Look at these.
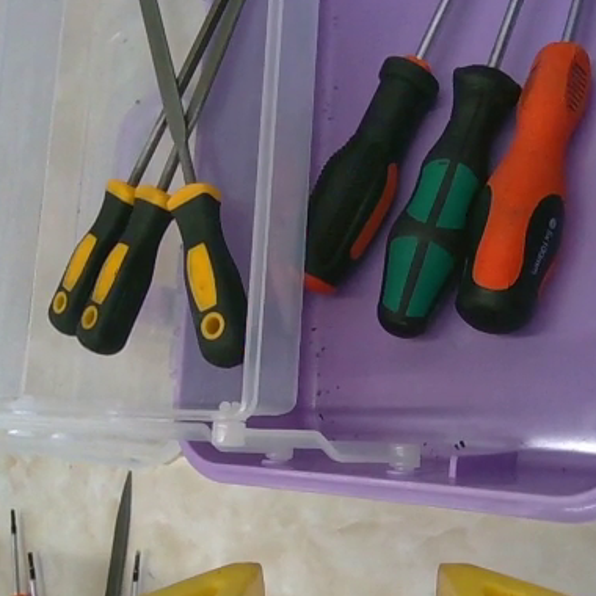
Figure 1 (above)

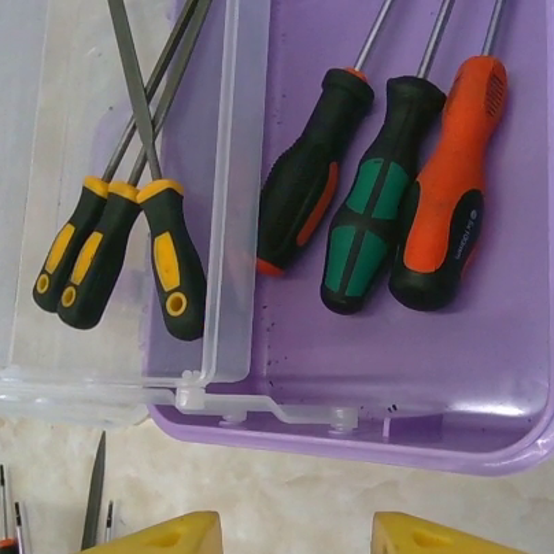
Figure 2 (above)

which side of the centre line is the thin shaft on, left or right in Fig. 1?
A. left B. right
B. right
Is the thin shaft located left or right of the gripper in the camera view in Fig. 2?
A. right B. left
A. right
